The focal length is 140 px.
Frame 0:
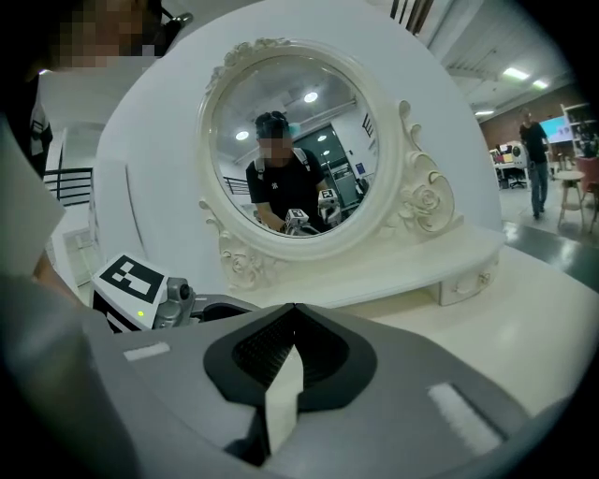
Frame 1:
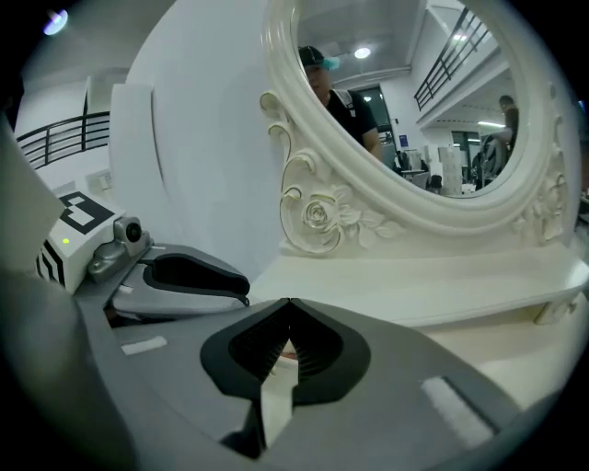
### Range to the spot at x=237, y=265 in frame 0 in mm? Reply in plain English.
The depth at the spot at x=237, y=265 in frame 0 is 386 millimetres.

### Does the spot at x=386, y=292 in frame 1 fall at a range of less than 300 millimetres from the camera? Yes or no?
Yes.

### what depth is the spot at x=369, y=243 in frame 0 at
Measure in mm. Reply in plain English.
From where the picture was taken, the spot at x=369, y=243 in frame 0 is about 301 millimetres away.

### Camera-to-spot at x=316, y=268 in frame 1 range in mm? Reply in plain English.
From where the picture was taken, the spot at x=316, y=268 in frame 1 is about 258 millimetres away.

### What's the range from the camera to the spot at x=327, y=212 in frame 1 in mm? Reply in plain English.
Along the camera's viewing axis, the spot at x=327, y=212 in frame 1 is 211 millimetres out.

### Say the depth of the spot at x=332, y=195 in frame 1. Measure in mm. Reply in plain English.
The z-distance from the camera to the spot at x=332, y=195 in frame 1 is 213 millimetres.

